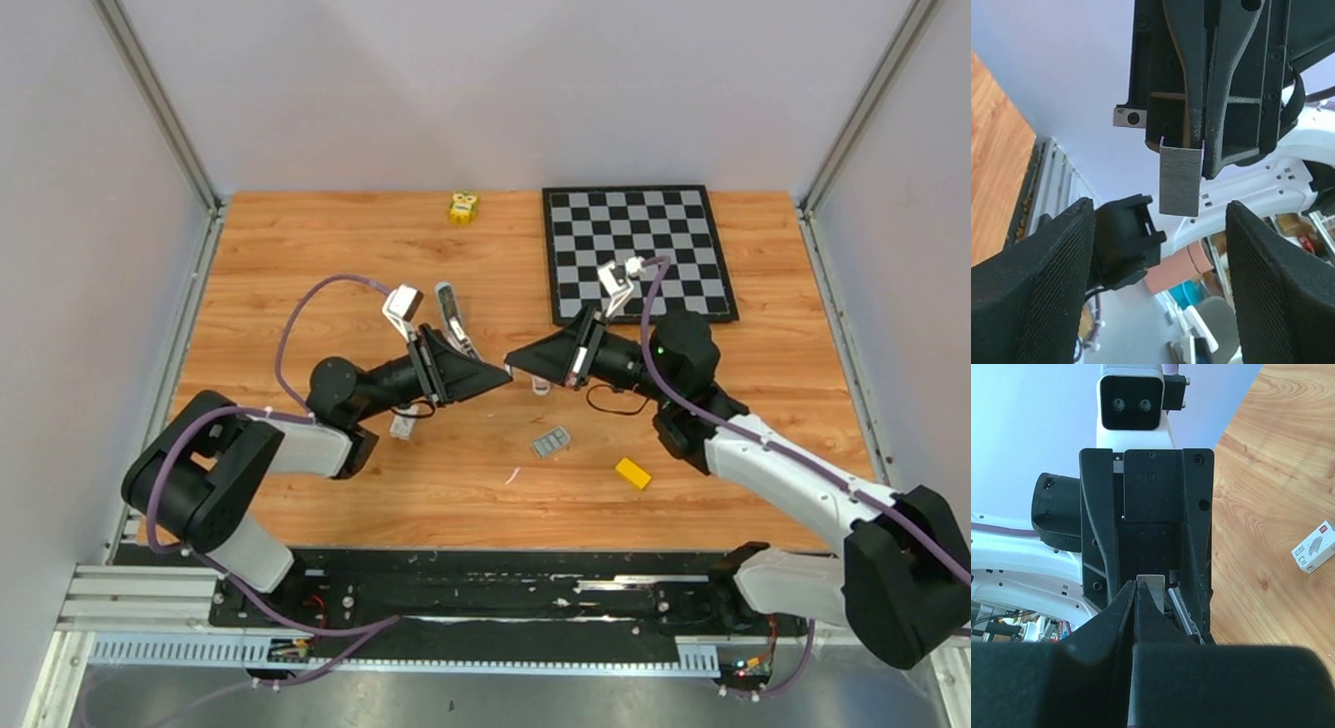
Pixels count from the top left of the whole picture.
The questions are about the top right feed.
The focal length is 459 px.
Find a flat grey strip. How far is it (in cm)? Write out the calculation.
Pixel: (1180, 185)
Endpoints: (1159, 179), (1200, 183)
Size in pixels = sqrt((1200 - 1159)^2 + (183 - 179)^2) = 41 px
Physical size: about 1.3 cm
Distance = focal length * physical size / size in pixels = 459 * 1.3 / 41 = 14.6 cm
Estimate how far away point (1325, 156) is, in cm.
45.4
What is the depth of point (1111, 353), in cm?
62.2
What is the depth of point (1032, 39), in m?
0.710
